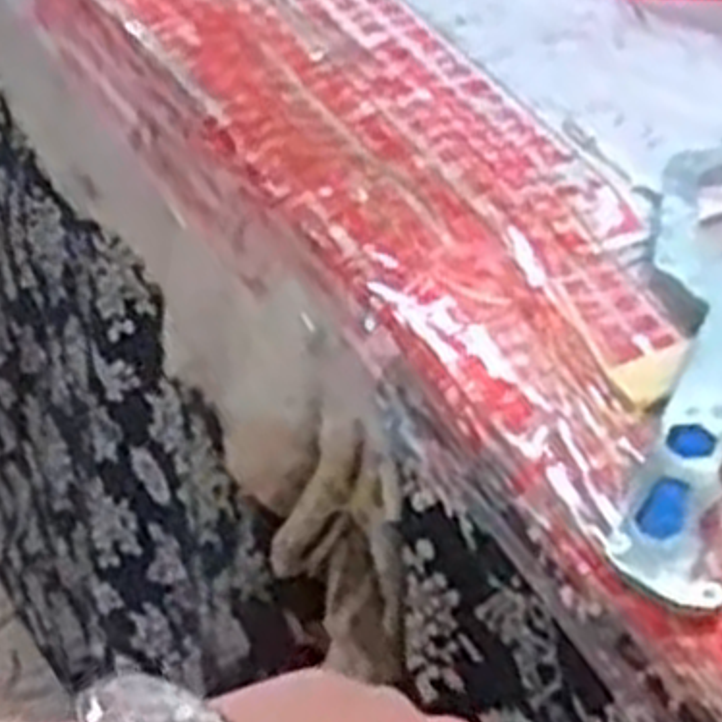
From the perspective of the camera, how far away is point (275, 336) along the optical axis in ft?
1.933

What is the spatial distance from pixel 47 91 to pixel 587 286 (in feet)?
1.065

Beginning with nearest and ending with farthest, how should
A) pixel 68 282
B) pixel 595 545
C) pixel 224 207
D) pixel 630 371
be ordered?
pixel 595 545
pixel 630 371
pixel 224 207
pixel 68 282

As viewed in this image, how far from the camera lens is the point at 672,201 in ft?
1.868

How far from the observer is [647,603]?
0.446 m

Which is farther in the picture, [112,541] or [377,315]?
[112,541]

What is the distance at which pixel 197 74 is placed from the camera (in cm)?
61.7

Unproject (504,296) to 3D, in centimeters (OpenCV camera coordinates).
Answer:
(4.9, -2.2, 52.6)

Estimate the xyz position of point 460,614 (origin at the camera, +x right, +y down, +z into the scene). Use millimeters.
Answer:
(34, 88, 536)

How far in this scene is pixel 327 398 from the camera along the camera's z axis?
1.836 ft

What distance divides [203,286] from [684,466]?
0.230m

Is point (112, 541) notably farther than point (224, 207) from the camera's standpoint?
Yes

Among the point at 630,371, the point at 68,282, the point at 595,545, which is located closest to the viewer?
the point at 595,545

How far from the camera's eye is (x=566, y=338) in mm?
517

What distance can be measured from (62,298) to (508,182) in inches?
14.43

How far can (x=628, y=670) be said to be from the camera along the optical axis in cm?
45.1

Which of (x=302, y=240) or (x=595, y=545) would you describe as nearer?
(x=595, y=545)

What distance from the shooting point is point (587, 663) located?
47.1 cm

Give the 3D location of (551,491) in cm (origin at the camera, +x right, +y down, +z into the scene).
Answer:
(5.7, 3.9, 47.3)

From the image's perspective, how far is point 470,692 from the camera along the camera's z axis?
548mm

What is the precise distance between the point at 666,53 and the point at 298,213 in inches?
8.09

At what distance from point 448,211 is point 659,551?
0.160 metres

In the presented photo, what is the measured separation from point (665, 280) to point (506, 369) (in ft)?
0.250
